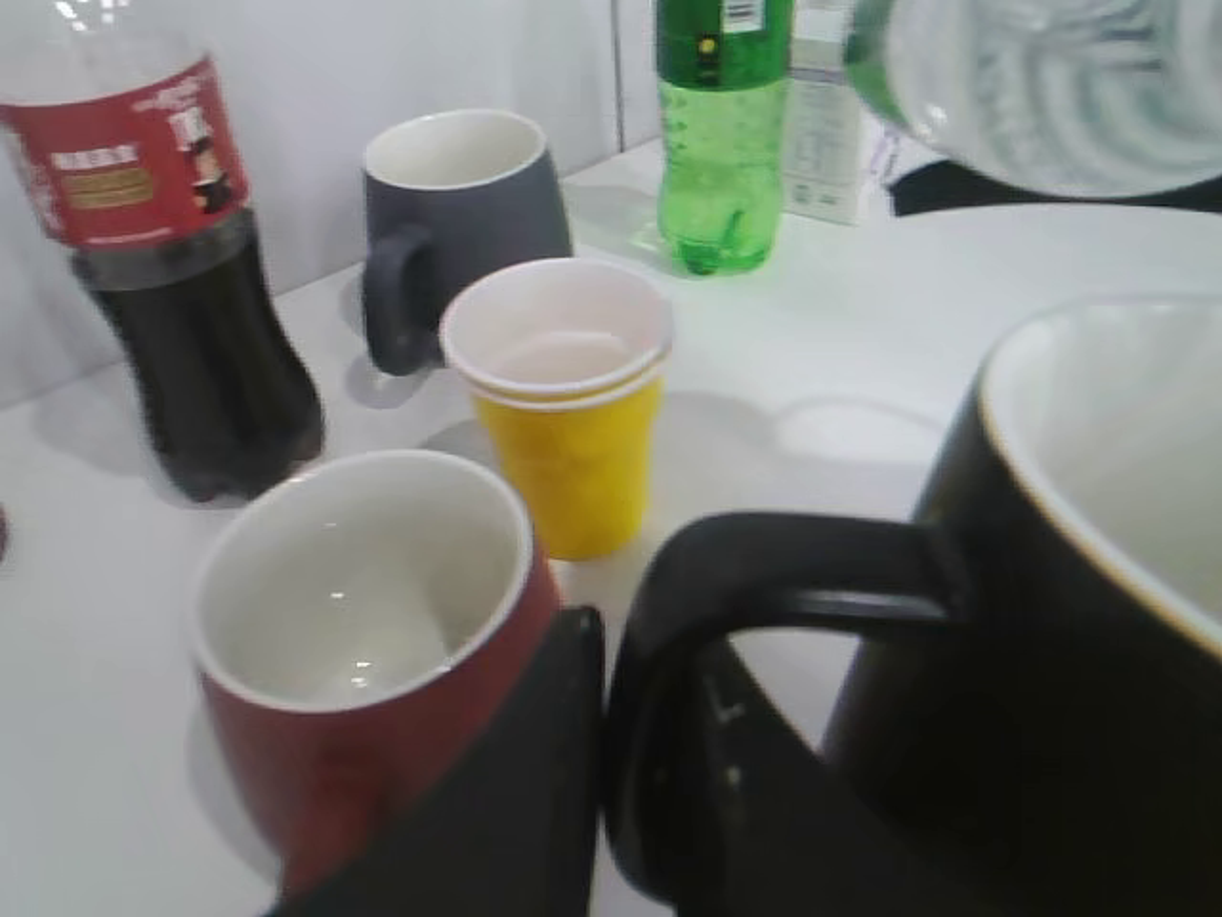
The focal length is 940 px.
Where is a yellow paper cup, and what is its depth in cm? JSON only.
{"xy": [564, 409], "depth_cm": 26.9}
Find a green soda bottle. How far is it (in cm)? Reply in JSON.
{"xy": [724, 125], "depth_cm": 40.7}
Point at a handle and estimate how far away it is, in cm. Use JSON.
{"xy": [764, 612], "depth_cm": 8.8}
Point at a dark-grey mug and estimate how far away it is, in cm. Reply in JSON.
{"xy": [461, 218], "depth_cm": 36.4}
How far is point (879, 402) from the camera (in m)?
0.37
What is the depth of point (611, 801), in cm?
10.2
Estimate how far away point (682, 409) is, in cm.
37.8
